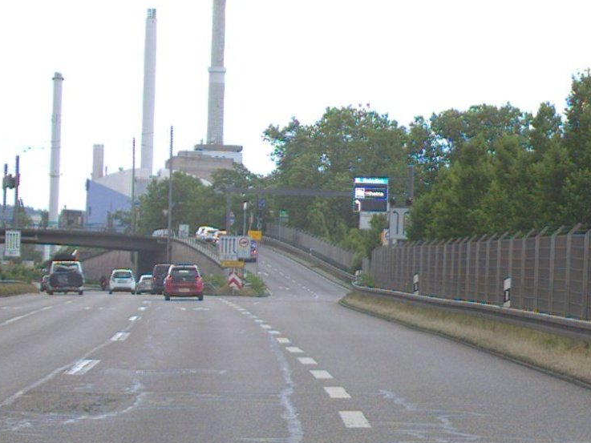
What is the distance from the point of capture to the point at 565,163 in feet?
230

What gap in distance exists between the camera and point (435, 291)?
252 feet

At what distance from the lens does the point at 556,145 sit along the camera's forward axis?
7787cm

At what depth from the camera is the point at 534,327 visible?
53221mm
